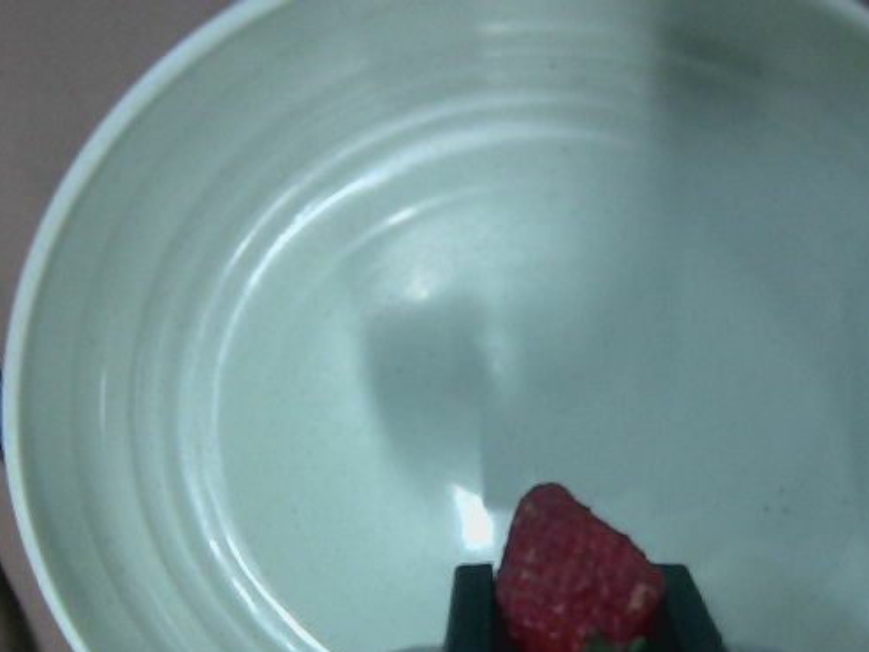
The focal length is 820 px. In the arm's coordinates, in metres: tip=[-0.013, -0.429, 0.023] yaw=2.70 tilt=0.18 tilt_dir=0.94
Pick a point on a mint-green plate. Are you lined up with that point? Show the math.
Mint-green plate: at (706, 264)
Going straight down, the gripper lands at: (574, 618)
Gap right in the picture: about 0.025 m
Gap up in the picture: about 0.065 m
Picture right, in the arm's axes = (cos(yaw), sin(yaw)) = (cos(2.70), sin(2.70)) = (-0.904, 0.427)
Picture up, in the arm's axes = (-sin(yaw), cos(yaw)) = (-0.427, -0.904)
Move = gap right * picture right + gap up * picture up = 0.025 * (-0.904, 0.427) + 0.065 * (-0.427, -0.904) = (-0.050, -0.048) m
Target = tip + move = (-0.013, -0.429) + (-0.050, -0.048) = (-0.063, -0.477) m
Distance to move = sqrt((-0.050)^2 + (-0.048)^2) = 0.069 m
Lined up (within 0.02 m)? 0.069 >= 0.02, so no
